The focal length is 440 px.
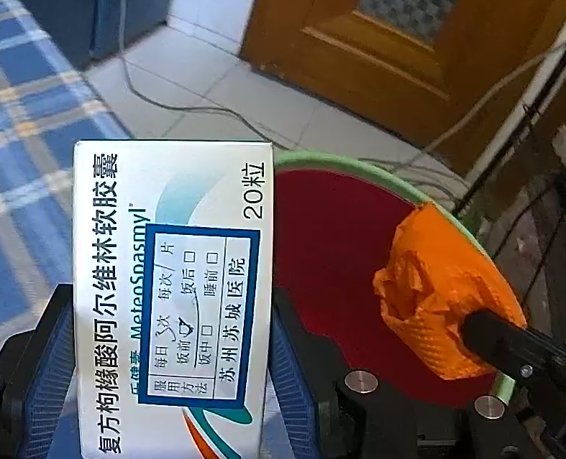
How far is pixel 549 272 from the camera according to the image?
0.417 meters

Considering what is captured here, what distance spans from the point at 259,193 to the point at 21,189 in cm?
16.2

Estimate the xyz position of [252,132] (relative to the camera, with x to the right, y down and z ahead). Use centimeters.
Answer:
(-8.1, -26.2, 118.5)

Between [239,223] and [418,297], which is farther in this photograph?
[418,297]

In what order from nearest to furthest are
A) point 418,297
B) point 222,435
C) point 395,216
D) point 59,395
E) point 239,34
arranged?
point 59,395 → point 222,435 → point 418,297 → point 395,216 → point 239,34

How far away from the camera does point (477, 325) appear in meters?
0.171

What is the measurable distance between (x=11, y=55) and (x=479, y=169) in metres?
1.415

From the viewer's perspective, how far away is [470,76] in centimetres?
118.2

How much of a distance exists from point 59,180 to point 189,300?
15.3 cm

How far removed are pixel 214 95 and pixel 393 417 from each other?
1251 mm

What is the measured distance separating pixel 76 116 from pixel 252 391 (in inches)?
8.46

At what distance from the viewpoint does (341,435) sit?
76 millimetres

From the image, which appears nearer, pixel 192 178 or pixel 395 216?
pixel 192 178

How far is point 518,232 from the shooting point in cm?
58.8

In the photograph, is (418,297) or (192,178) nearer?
(192,178)

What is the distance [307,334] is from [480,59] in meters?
1.292

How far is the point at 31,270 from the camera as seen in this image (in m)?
0.180

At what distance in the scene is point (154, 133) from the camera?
1.056 meters

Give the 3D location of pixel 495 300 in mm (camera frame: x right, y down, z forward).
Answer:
(90, 31, 169)

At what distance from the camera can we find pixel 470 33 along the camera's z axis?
43.14 inches

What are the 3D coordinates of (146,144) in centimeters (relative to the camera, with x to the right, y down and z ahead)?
(-3.2, -2.0, 10.0)

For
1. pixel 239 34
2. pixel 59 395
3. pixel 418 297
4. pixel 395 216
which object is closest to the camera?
pixel 59 395

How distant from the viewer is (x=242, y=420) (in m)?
0.110
